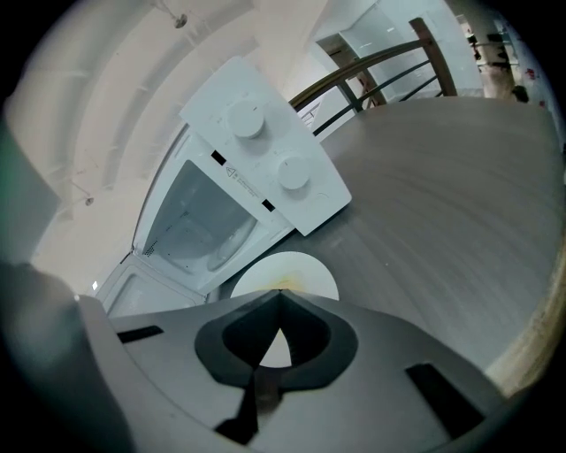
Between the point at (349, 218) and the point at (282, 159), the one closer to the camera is the point at (282, 159).
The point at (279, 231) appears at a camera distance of 25 centimeters.
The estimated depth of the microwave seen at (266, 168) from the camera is 16 centimeters.
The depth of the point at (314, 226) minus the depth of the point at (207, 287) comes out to -13 centimeters.
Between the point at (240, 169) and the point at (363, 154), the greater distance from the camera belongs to the point at (363, 154).
